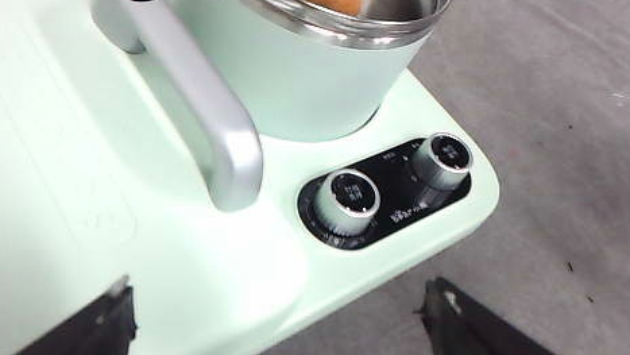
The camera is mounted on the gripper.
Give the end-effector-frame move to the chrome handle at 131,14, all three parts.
left by 2.9 inches, then up by 1.2 inches, then forward by 8.0 inches
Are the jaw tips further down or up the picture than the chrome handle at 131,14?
down
